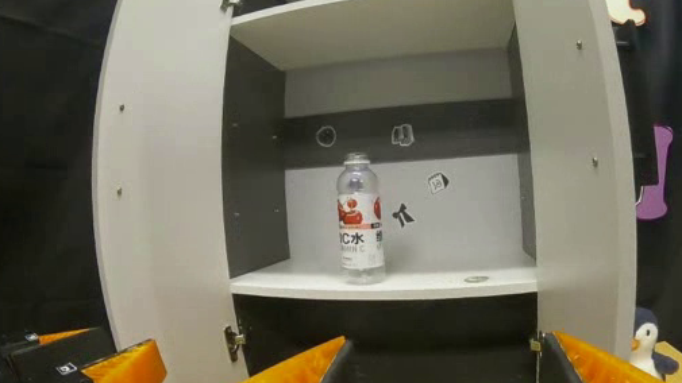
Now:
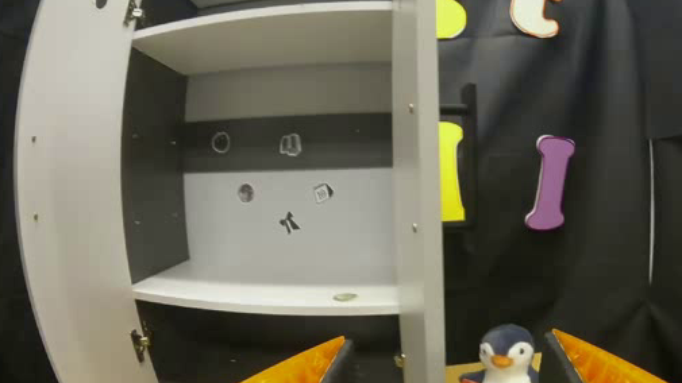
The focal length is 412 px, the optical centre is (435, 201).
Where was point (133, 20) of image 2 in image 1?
[230, 6]
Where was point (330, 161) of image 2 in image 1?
[445, 150]
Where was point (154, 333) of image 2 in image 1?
[251, 331]
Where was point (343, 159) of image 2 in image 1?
[459, 148]
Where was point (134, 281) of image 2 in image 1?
[232, 275]
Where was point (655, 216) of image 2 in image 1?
out of view
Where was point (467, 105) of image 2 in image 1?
hidden
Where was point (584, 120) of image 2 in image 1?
[678, 108]
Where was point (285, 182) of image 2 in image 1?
[397, 174]
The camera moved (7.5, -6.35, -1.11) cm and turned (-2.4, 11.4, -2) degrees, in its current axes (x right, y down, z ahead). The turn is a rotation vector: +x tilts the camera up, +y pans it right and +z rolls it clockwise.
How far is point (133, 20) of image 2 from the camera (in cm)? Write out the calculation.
In image 1: (230, 6)
Lens distortion: too large to triangulate
Estimated depth ~ 48.1 cm
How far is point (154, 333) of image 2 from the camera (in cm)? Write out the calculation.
In image 1: (251, 331)
Lens distortion: too large to triangulate
Estimated depth ~ 59.8 cm
